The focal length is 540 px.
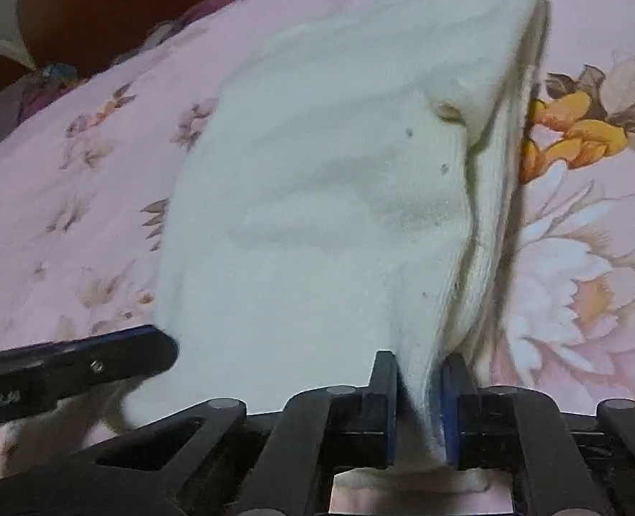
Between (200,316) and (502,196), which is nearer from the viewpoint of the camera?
(502,196)

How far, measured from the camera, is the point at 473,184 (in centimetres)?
15.9

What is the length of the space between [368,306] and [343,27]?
0.187 metres

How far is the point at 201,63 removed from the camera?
0.500m

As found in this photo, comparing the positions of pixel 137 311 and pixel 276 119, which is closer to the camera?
pixel 276 119

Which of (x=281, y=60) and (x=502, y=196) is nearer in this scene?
(x=502, y=196)

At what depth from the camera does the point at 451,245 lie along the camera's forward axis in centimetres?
14.4

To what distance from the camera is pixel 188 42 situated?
1.862ft

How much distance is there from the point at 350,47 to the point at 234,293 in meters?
0.130

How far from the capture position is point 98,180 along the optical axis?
1.543ft

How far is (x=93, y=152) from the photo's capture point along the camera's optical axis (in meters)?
0.527

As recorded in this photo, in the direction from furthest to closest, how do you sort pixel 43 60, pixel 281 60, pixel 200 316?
1. pixel 43 60
2. pixel 281 60
3. pixel 200 316

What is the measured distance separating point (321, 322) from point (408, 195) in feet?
0.156

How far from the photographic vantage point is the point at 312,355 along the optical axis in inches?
6.35

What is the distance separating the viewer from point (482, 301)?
0.148 m

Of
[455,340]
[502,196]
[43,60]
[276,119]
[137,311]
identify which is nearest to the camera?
[455,340]

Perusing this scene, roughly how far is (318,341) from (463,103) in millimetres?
90

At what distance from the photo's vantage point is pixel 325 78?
236mm

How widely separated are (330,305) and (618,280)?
0.095 m

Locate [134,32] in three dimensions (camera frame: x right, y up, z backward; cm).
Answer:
(-74.3, 84.7, -187.0)

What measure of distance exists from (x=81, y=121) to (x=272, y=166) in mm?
496

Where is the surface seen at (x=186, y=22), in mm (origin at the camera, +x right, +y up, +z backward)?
(-481, 797, -1700)

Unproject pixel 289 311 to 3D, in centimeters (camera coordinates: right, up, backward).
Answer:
(-0.9, -1.8, -17.7)
